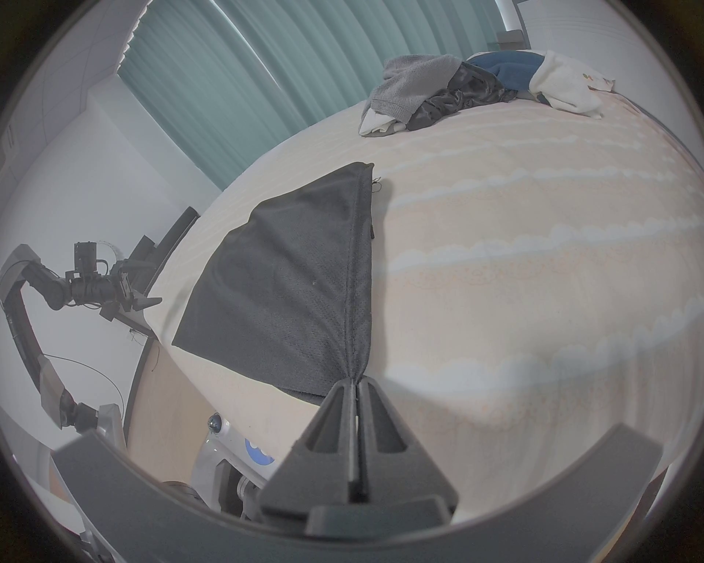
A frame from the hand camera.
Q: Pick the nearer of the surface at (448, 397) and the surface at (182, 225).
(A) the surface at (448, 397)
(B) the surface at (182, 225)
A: A
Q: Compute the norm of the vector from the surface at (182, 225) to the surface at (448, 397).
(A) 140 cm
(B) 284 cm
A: B
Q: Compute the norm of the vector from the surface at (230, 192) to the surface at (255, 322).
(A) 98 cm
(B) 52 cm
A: A
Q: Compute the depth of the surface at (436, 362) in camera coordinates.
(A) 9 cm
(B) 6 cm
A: A
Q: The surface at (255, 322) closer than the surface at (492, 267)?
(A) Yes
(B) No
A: B
